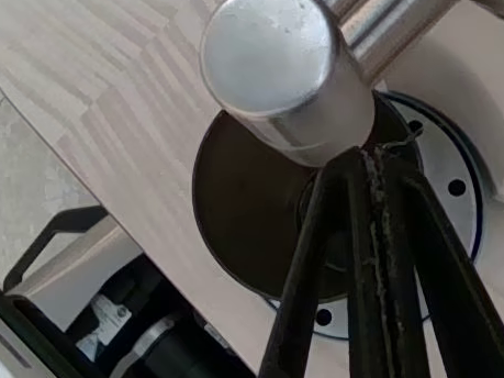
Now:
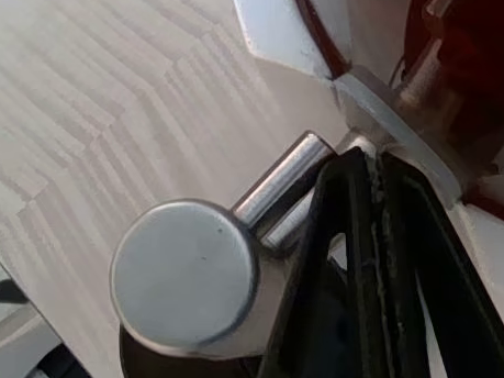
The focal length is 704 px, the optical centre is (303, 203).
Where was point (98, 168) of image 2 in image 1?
[155, 69]
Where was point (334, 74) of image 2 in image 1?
out of view
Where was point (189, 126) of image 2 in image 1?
hidden
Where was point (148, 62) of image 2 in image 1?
out of view
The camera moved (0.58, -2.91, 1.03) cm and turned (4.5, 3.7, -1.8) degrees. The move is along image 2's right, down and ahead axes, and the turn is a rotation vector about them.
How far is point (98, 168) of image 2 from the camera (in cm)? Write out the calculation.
Match in image 1: (155, 69)
Lens distortion: small
Corrected for the turn = (155, 69) rotated by (-4.5, -3.7, 1.8) degrees = (112, 119)
Disparity in y = 119 - 168 = -49 px
Pixels from centre = 119 - 203 = -84 px
Depth = (focal length * move down - pixels from centre * move ahead) / disparity = (704 * (-2.91) - (-84) * 1.03) / (-49) = (-2048.64 - (-86.52)) / (-49) = -1962.12 / (-49) = 40.0 cm
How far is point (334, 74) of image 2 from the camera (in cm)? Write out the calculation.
Match in image 1: out of view, so can't triangulate
Estimated depth ≈ 13.7 cm
